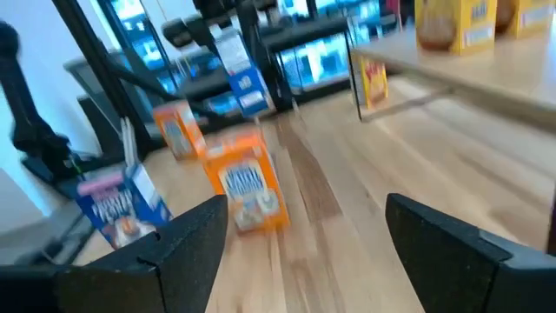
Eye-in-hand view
Should the hand be moved left or right to match up with the blue cereal box at 120,203? Answer: Going by the photo, left.
how far ahead along the gripper direction is the blue cereal box at 120,203 Answer: 20.5 cm along the approach axis.
